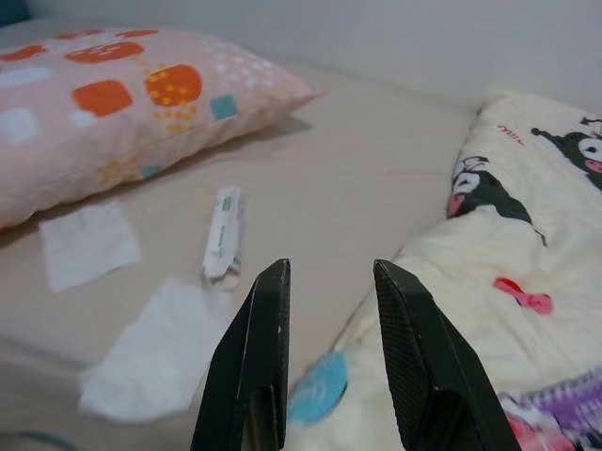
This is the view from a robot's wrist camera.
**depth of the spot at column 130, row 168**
49.3cm

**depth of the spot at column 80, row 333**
38.4cm

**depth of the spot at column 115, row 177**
48.6cm

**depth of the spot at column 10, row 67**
48.8cm

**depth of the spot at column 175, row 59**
52.2cm

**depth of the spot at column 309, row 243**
50.7cm

